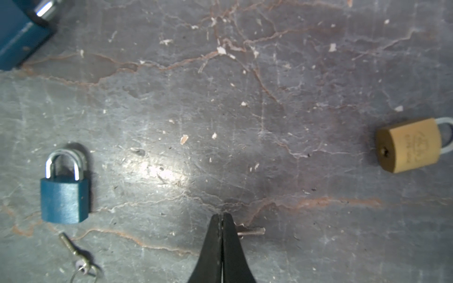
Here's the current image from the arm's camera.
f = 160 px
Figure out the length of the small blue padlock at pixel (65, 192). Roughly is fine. ~4 cm
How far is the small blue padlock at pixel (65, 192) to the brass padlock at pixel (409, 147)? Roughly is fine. ~20 cm
